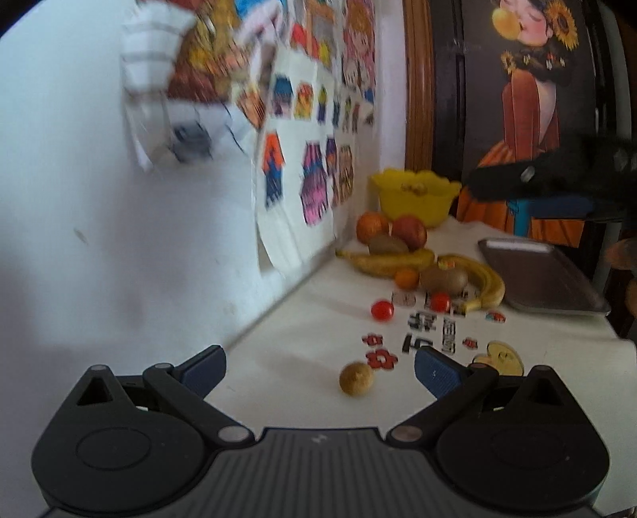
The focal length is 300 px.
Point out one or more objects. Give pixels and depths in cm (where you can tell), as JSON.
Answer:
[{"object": "yellow banana", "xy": [388, 261], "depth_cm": 42.8}, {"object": "red apple", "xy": [410, 231], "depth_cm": 50.4}, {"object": "small orange tangerine", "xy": [407, 277], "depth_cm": 39.8}, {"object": "white tabletop", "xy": [303, 319], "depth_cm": 33.5}, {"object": "orange-red round fruit", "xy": [372, 226]}, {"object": "yellow scalloped plastic bowl", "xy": [414, 199], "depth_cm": 60.5}]

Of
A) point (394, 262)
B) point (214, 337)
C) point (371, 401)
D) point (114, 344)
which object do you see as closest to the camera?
point (114, 344)

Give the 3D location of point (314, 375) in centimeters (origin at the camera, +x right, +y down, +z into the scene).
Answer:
(-0.5, 8.8, 25.6)

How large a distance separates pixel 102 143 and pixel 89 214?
4.3 centimetres

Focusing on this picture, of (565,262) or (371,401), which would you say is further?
(565,262)

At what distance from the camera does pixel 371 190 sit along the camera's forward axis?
708 millimetres

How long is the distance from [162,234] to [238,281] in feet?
0.36

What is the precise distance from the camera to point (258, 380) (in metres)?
0.25

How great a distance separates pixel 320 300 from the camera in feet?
1.23

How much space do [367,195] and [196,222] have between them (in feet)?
1.70

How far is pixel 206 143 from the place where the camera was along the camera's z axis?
0.21m

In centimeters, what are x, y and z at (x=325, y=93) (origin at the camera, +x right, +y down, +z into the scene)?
(0.7, -26.4, 36.5)

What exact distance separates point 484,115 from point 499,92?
120mm

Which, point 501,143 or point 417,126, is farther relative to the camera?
point 501,143

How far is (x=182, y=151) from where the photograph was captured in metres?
0.19

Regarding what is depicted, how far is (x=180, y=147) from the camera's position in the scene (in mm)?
184

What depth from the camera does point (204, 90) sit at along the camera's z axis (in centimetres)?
18.7

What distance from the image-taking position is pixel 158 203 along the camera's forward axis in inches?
7.10
